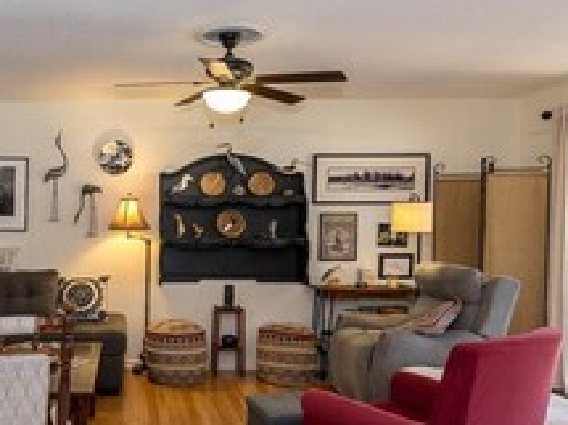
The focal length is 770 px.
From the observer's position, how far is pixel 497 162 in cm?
767

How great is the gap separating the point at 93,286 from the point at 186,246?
0.94 m

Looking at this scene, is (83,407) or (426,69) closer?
(83,407)

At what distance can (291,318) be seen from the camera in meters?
7.34

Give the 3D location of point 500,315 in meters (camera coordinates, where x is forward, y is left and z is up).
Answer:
(5.47, -1.36, -0.70)

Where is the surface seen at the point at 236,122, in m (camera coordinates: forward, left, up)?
(7.29, 0.48, 0.80)

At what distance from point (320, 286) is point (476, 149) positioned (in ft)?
6.25

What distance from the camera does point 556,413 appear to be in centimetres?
402

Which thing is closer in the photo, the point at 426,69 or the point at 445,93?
the point at 426,69

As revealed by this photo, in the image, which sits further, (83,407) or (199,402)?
(199,402)

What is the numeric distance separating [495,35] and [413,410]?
2431 millimetres

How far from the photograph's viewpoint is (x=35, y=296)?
243 inches

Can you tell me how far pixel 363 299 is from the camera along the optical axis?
7.22 meters

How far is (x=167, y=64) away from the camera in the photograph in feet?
18.2

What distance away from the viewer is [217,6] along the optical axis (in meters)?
4.22

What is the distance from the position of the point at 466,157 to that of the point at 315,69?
7.26ft

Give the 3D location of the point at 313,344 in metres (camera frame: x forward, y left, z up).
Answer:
(6.62, -0.21, -1.12)

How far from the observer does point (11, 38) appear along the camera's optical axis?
468cm

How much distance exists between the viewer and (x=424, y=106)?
7589 millimetres

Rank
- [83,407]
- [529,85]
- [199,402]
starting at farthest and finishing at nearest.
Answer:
[529,85] > [199,402] > [83,407]

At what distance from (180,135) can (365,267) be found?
2085 mm

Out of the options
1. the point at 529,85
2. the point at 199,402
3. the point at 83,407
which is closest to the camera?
the point at 83,407

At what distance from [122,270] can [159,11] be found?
333 centimetres
